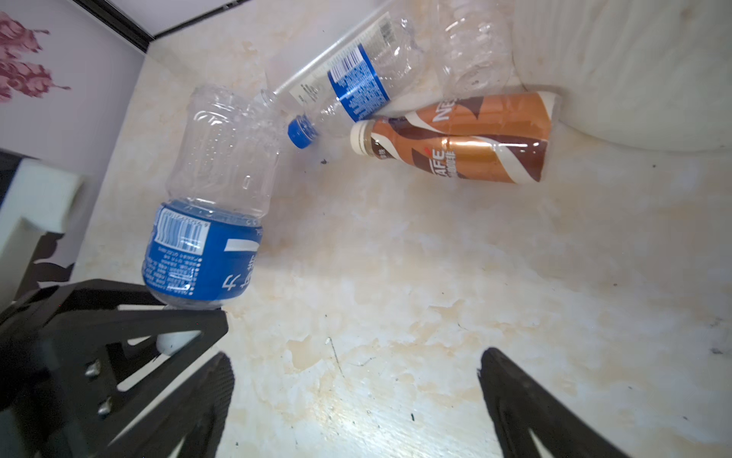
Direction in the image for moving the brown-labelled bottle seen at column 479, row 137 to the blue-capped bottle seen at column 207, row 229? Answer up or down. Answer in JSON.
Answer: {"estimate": "down"}
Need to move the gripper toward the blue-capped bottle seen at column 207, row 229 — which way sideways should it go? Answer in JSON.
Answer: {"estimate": "left"}
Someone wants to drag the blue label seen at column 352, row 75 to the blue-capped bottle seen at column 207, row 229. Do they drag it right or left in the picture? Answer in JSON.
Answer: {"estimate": "left"}
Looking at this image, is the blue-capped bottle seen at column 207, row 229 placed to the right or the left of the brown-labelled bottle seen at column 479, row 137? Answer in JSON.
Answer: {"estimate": "left"}
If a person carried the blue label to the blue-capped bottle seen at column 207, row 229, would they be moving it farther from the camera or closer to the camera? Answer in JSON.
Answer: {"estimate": "closer"}
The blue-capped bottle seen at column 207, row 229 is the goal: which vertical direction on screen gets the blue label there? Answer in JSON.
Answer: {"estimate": "down"}
